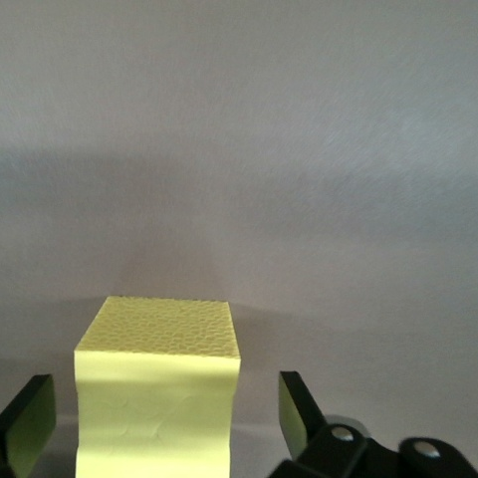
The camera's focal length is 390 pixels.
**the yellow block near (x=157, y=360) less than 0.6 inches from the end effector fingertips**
no

